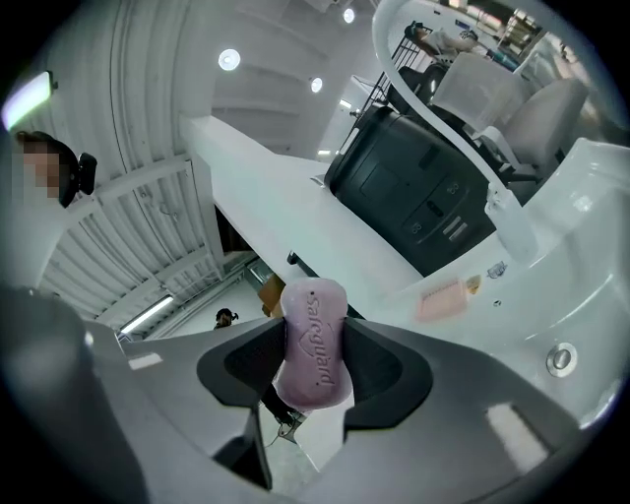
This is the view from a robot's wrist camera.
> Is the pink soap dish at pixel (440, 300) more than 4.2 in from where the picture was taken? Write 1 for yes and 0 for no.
1
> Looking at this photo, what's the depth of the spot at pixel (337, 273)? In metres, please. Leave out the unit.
0.582
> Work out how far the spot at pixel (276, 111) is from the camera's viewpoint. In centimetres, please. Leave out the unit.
379.9
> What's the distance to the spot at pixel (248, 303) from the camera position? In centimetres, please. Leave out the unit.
338.5
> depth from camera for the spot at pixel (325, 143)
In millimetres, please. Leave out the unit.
5285
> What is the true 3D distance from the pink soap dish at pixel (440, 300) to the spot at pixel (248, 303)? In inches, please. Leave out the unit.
153.8
